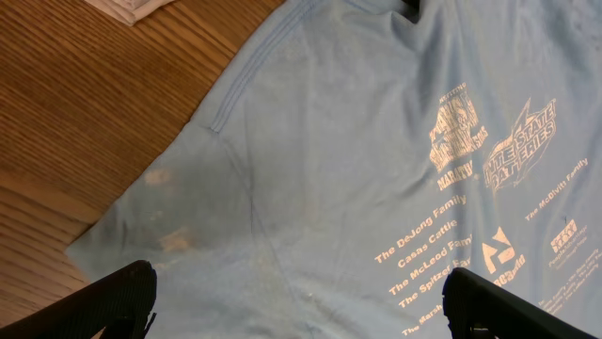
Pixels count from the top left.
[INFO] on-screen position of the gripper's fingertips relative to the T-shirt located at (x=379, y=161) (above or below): below
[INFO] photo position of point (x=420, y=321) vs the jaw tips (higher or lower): lower
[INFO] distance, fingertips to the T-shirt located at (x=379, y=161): 0.20 meters
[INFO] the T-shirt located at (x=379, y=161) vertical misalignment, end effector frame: down by 0.04 meters
